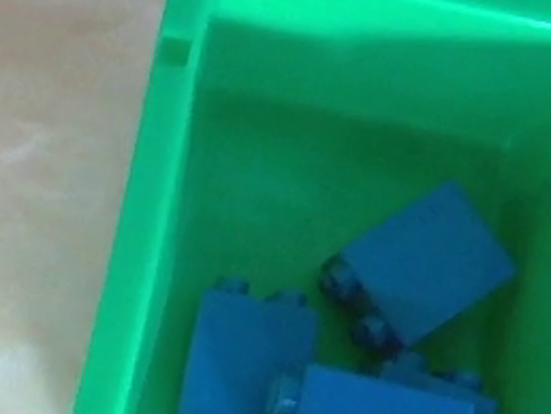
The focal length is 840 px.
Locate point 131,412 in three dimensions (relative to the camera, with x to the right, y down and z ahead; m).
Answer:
(-0.033, 0.047, 0.190)

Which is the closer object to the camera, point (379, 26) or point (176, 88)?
point (176, 88)

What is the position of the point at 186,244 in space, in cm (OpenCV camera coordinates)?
(-2.7, 1.1, 25.4)

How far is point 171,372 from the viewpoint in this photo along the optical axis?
24.5cm

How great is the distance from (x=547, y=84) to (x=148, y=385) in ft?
0.452

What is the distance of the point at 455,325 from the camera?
0.253 meters

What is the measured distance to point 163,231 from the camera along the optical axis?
0.583ft

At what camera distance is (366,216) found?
26.4cm

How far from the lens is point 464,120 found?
259 millimetres

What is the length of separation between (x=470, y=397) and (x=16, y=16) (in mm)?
181

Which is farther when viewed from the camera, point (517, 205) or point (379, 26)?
point (517, 205)

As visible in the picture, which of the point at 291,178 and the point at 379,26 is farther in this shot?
the point at 291,178

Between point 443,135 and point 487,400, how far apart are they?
0.290 feet

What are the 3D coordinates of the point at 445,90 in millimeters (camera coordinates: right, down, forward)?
(47, -33, 241)

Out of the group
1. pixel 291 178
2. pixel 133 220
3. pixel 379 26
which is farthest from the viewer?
pixel 291 178

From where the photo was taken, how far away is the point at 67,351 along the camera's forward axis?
245 mm

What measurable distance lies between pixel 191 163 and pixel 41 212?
4.8 cm

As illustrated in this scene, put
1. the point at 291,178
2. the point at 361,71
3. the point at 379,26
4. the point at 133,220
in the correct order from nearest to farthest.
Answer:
the point at 133,220
the point at 379,26
the point at 361,71
the point at 291,178

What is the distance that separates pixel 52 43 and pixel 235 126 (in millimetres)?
65

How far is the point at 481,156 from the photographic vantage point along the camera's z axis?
0.272 meters

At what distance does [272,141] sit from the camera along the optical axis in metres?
0.265

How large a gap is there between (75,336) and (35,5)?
0.108 m

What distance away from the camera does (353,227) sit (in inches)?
10.32
